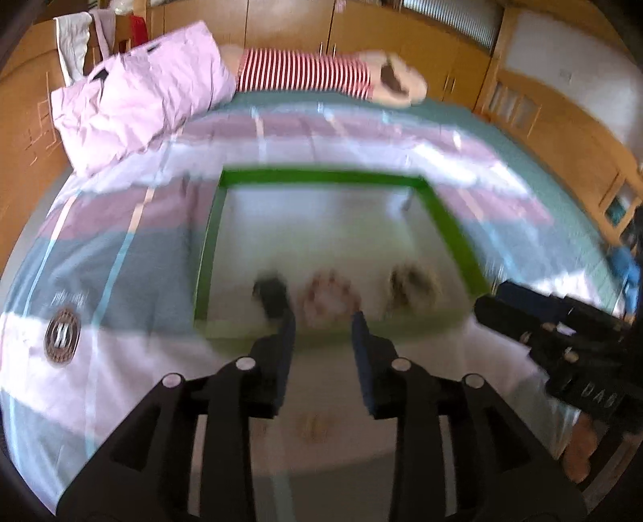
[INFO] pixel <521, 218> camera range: 0.44 meters
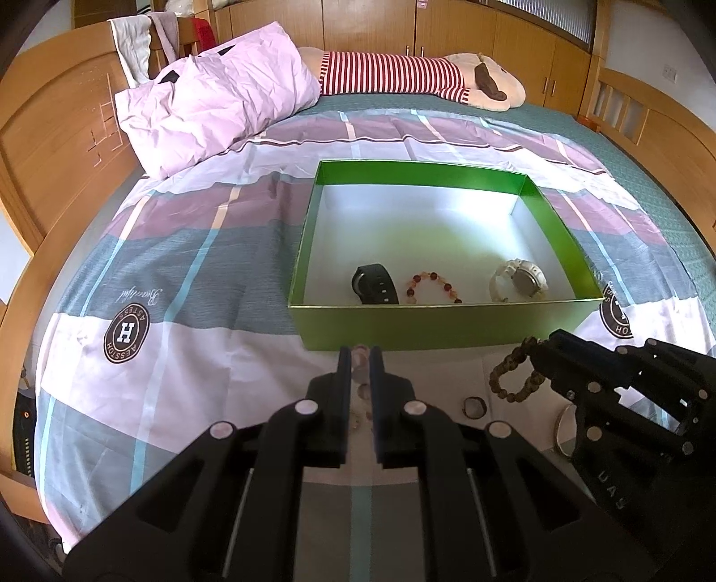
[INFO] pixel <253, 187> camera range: 0.40 meters
